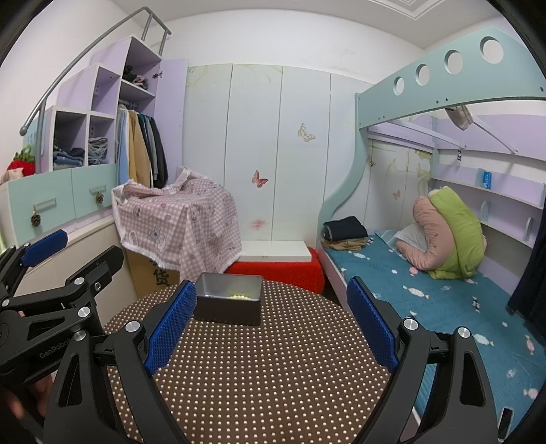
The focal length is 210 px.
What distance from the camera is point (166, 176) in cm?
142.6

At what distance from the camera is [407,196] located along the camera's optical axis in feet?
5.50

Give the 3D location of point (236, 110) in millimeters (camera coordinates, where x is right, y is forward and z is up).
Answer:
(-242, 1448, 902)

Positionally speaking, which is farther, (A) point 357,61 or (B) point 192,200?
(A) point 357,61

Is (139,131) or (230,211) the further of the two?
(230,211)

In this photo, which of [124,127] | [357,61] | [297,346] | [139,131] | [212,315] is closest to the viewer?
[297,346]

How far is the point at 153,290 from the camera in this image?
105.0 cm

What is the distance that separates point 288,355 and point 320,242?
141.2cm

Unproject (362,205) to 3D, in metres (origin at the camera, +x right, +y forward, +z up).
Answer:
(0.818, 1.699, 0.184)

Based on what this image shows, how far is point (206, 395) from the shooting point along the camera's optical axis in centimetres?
23.1

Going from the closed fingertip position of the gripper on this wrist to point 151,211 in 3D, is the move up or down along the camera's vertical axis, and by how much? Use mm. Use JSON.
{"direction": "up", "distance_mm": 111}

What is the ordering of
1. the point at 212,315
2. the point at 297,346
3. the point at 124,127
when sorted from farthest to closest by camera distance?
the point at 124,127
the point at 212,315
the point at 297,346

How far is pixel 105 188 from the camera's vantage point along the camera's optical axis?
87.8 cm

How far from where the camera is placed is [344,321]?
16.01 inches

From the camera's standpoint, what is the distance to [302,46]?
128.4 cm

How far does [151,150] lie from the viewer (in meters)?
1.22

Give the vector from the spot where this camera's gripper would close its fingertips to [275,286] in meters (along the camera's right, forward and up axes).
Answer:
(0.019, 0.414, -0.121)

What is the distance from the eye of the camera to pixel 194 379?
257 mm

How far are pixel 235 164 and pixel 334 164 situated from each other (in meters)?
0.80

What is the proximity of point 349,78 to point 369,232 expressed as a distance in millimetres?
1389

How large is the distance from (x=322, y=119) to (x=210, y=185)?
39.69 inches

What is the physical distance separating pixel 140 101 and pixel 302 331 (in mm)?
1861

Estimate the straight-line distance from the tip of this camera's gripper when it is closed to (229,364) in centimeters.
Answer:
26.7

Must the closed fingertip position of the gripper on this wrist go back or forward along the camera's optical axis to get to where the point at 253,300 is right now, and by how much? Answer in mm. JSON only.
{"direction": "forward", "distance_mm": 250}

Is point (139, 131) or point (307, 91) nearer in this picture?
point (139, 131)

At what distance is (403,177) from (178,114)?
2.02 meters

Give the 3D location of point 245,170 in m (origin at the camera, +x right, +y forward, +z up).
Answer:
(-0.179, 1.594, 0.437)
